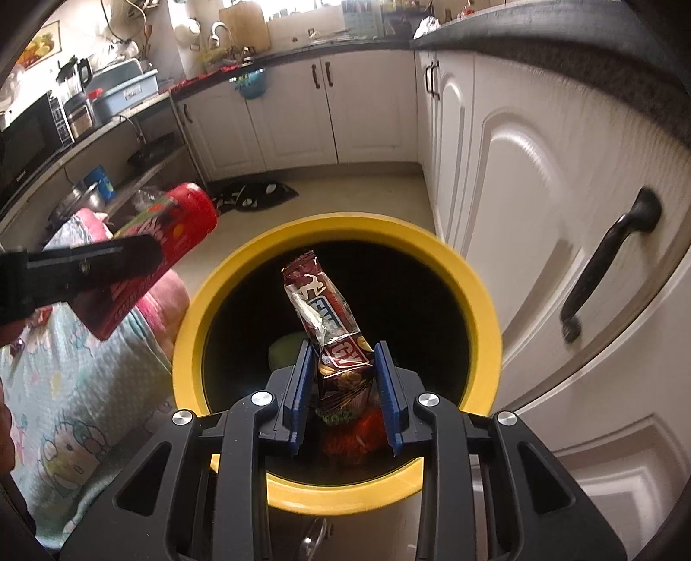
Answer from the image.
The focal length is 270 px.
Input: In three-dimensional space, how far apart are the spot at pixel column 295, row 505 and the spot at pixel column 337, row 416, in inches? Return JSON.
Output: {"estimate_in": 2.9}
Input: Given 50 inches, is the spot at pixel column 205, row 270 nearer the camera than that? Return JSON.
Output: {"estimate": true}
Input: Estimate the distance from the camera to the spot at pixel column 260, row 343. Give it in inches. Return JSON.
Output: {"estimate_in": 12.0}
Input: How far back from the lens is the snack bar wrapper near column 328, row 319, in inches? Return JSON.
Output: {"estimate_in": 4.7}
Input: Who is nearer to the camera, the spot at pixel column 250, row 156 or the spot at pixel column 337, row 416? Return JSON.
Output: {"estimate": "spot at pixel column 337, row 416"}
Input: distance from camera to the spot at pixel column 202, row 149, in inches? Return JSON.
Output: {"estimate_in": 49.9}
